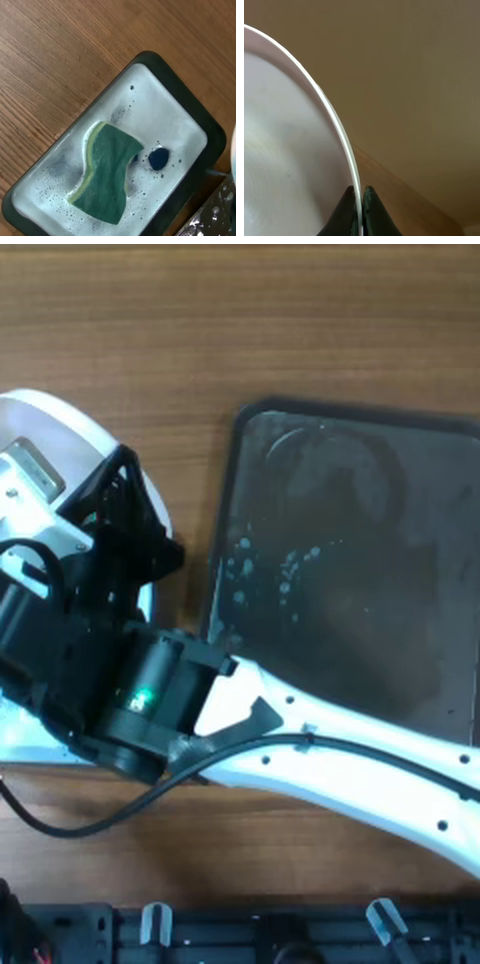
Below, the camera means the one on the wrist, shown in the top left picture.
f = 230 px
**What advance is still needed to bring the fingertips level with the small tray seen at [172, 75]? Answer in cm.**
approximately 28 cm

**What is the depth gap between the gripper fingertips and the sponge seen at [107, 173], along the approach direction only? Answer in cm.**
approximately 16 cm

**From the wrist camera view, is the small tray seen at [172, 75] on the gripper's left side? True or false?**
false

